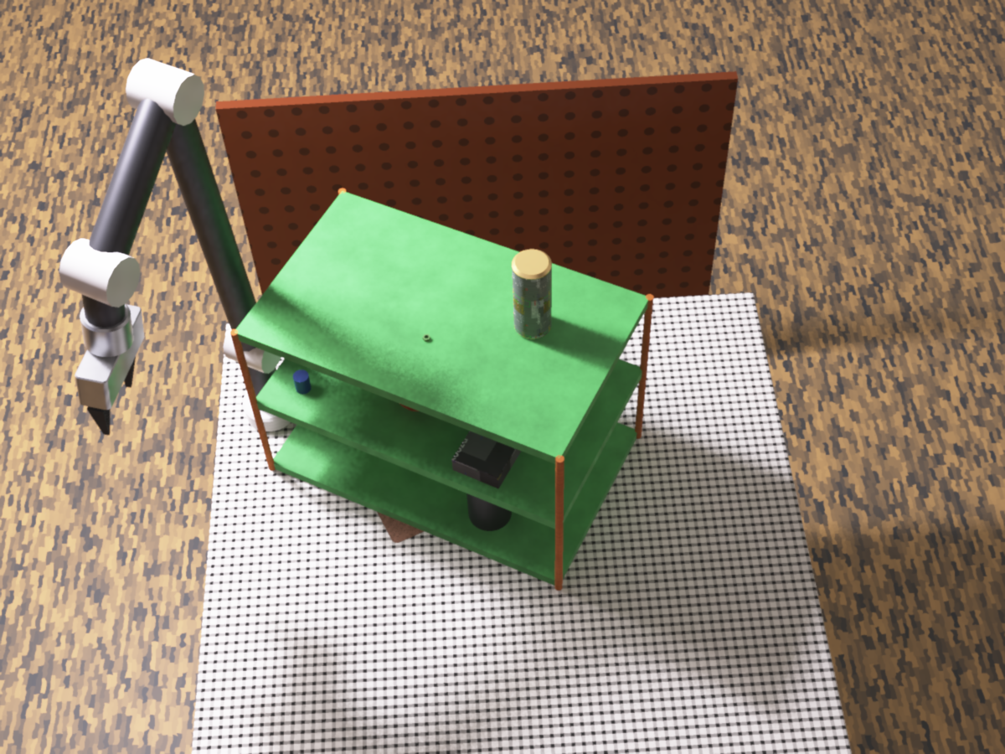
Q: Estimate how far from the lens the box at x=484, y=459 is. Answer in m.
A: Approximately 2.02 metres
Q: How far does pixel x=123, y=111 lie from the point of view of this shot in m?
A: Approximately 3.79 metres
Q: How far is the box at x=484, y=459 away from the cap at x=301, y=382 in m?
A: Approximately 0.31 metres
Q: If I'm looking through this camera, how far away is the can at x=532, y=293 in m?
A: Approximately 1.90 metres
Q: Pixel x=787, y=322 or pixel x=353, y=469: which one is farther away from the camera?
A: Pixel x=787, y=322
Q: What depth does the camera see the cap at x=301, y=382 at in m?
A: Approximately 2.11 metres
